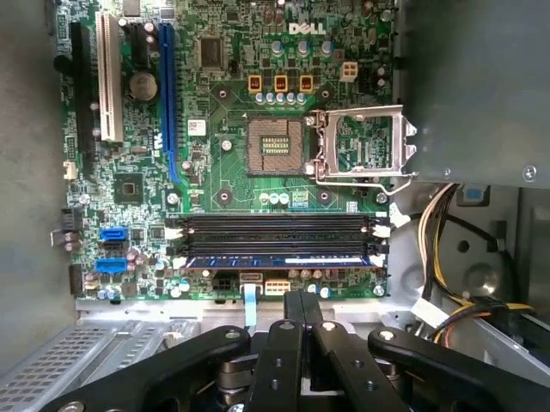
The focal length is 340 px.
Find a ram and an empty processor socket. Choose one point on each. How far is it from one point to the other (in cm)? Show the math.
Ram: pixel (284, 260), depth ~ 24.3 cm
Empty processor socket: pixel (275, 144), depth ~ 25.0 cm
Offset across the image ~ 8.4 cm
Depth offset = 25.0 - 24.3 = 0.7 cm
Distance = sqrt(offset across the image**2 + depth offset**2) = sqrt(8.4**2 + 0.7**2) = 8.4 cm
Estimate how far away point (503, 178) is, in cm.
14.2
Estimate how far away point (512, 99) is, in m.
0.136
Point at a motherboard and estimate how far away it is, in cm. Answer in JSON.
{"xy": [224, 146], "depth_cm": 24.8}
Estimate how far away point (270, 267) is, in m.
0.232
